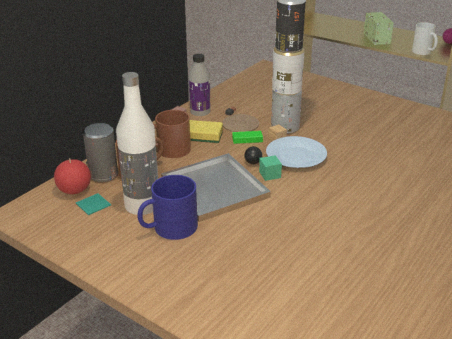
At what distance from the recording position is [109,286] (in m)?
1.143

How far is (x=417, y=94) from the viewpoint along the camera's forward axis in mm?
3474

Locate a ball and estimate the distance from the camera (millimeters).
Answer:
[253,155], 1461 millimeters

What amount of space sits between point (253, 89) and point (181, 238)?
0.709 metres

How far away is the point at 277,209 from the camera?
4.389ft

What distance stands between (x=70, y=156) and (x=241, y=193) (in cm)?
75.7

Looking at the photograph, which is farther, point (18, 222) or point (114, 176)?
point (114, 176)

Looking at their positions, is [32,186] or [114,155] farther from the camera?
[32,186]

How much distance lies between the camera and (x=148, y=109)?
216.1cm

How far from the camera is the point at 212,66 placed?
3.824 meters

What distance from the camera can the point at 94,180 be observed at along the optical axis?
1424 millimetres

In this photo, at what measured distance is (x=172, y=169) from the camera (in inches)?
58.02

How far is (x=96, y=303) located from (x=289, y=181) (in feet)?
3.332

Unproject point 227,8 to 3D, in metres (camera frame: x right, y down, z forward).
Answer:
(0.008, -1.213, 4.736)

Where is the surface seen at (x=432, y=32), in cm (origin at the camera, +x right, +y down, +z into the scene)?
(75.3, -49.8, 229.8)

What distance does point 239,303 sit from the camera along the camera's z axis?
110.5 cm

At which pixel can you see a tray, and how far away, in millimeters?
(222, 186), 1408 millimeters

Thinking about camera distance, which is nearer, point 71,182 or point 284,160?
point 71,182

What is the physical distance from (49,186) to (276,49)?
620 millimetres
